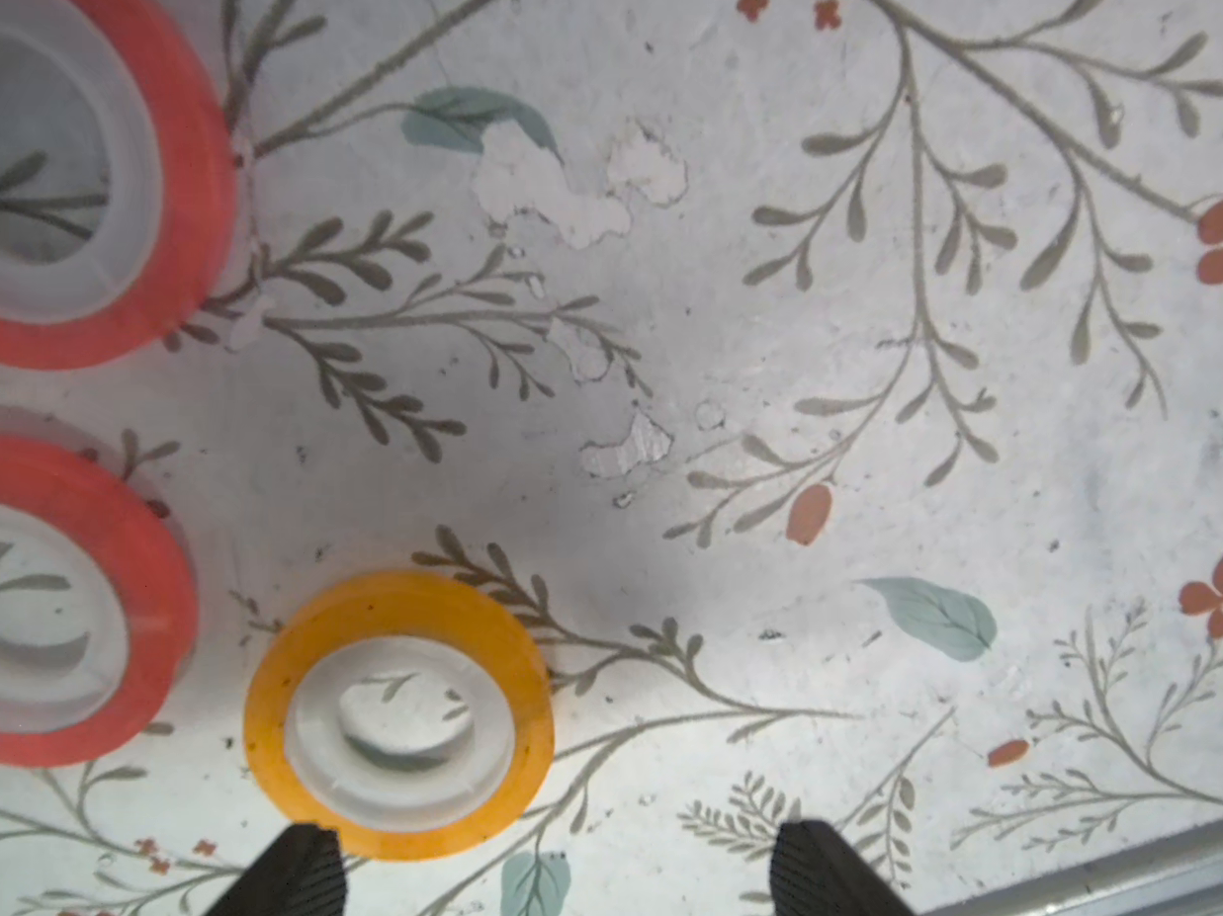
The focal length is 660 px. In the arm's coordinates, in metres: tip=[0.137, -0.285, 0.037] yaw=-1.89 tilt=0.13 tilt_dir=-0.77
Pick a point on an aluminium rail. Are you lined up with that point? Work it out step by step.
Aluminium rail: at (1211, 869)
Going straight down, the gripper lands at: (565, 712)
Error right in the image ≈ 0.149 m
Error up in the image ≈ -0.052 m
Image right, in the arm's axes = (cos(yaw), sin(yaw)) = (cos(-1.89), sin(-1.89)) = (-0.314, -0.949)
Image up, in the arm's axes = (-sin(yaw), cos(yaw)) = (0.949, -0.314)
Move = error right × image right + error up × image up = 0.149 × (-0.314, -0.949) + (-0.052) × (0.949, -0.314) = (-0.096, -0.125) m
New position = tip + move = (0.137, -0.285) + (-0.096, -0.125) = (0.041, -0.410) m
Distance to move = √((-0.096)² + (-0.125)²) = 0.158 m
Lined up (within 0.02 m)? 0.158 ≥ 0.02, so no
